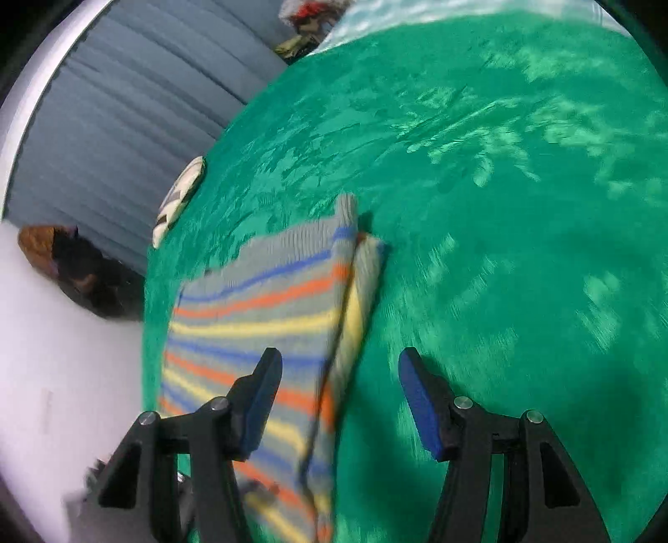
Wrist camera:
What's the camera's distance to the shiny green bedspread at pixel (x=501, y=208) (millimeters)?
124 millimeters

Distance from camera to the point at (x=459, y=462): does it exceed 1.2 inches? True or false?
true

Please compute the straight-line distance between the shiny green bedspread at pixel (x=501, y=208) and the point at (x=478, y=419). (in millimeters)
120 millimeters

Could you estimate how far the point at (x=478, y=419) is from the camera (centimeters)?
6.2 centimeters

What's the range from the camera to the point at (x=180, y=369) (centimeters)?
29.3 centimeters

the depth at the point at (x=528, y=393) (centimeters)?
8.4 centimeters

